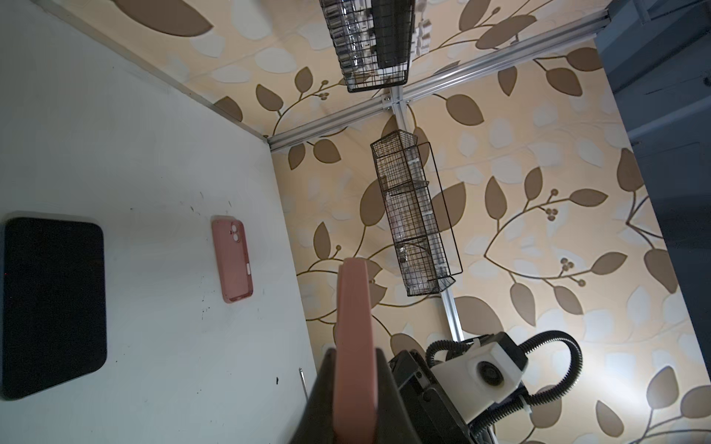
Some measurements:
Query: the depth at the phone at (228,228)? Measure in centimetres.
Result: roughly 49.0 centimetres
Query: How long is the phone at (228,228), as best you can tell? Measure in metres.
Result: roughly 0.151 metres
